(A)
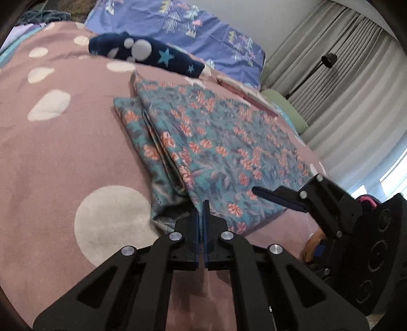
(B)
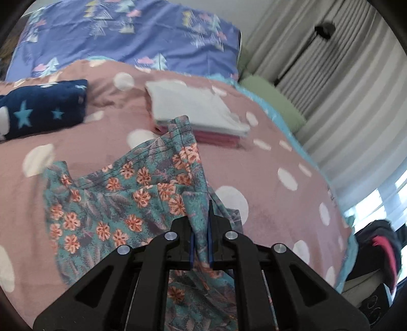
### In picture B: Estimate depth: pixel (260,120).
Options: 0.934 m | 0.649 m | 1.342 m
0.649 m

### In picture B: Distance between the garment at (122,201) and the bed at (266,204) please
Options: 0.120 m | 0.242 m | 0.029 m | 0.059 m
0.242 m

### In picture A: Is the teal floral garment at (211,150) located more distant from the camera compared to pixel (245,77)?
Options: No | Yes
No

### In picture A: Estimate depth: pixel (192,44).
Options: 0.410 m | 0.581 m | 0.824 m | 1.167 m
0.824 m

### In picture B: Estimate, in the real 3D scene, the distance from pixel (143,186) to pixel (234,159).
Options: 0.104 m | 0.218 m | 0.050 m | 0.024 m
0.218 m

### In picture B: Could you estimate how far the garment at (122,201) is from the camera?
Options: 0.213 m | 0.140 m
0.140 m

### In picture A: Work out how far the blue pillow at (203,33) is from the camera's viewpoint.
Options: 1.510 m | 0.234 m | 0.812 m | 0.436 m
0.812 m

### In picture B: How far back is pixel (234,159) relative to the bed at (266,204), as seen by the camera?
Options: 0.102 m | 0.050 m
0.050 m

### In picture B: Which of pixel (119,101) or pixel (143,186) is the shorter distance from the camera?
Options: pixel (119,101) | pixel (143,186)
pixel (143,186)

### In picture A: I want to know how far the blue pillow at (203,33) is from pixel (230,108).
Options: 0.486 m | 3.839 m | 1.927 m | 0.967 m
0.967 m

